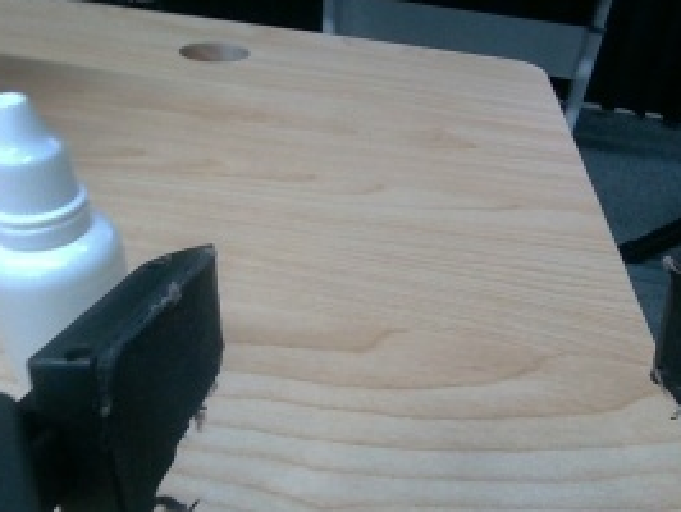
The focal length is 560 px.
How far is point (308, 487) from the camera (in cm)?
13.9
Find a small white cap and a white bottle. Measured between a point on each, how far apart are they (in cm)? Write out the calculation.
Small white cap: at (34, 195), depth: about 11.4 cm
White bottle: at (49, 264), depth: about 11.9 cm
Offset in the image plane: about 1.4 cm
Depth offset = 11.9 - 11.4 = 0.5 cm
Distance = sqrt(offset in the image plane^2 + depth offset^2) = sqrt(1.4^2 + 0.5^2) = 1.5 cm
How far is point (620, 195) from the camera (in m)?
1.461
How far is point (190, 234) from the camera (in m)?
0.220
